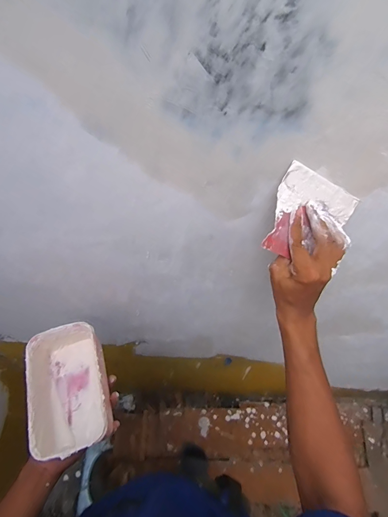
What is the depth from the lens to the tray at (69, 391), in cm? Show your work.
Edge pixels: (56, 327), (74, 453)
True size across the line of sight ≈ 21.1 cm
Size in pixels = sqrt((74 - 56)^2 + (453 - 327)^2) = 127 px
Focal length ≈ 320 px
Depth = focal length * true size / size in pixels = 320 * 21.1 / 127 = 53.2 cm
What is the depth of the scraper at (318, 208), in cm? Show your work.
Edge pixels: (303, 164), (277, 255)
True size across the line of sight ≈ 12.0 cm
Size in pixels = sqrt((303 - 277)^2 + (255 - 164)^2) = 95 px
Depth = focal length * true size / size in pixels = 320 * 12.0 / 95 = 40.4 cm
